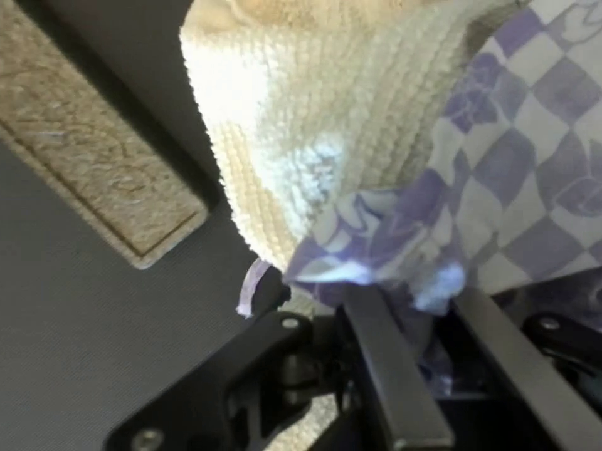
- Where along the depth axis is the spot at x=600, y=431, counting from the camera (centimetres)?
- I'd say 7.3 cm.
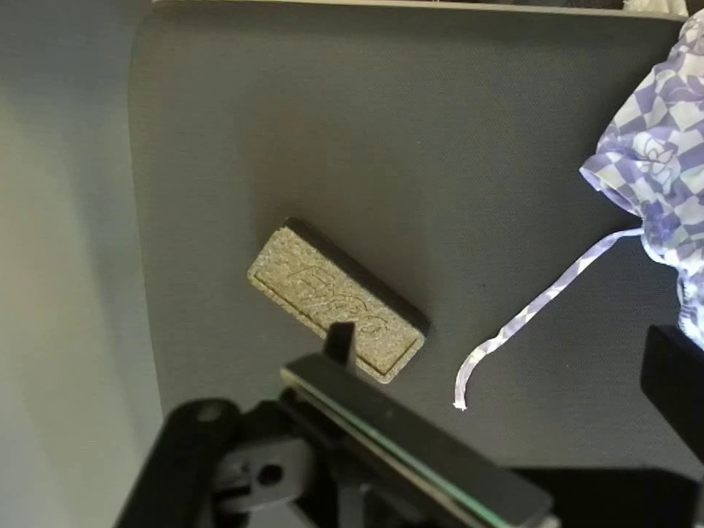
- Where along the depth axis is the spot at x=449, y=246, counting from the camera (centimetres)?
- I'd say 36.2 cm.
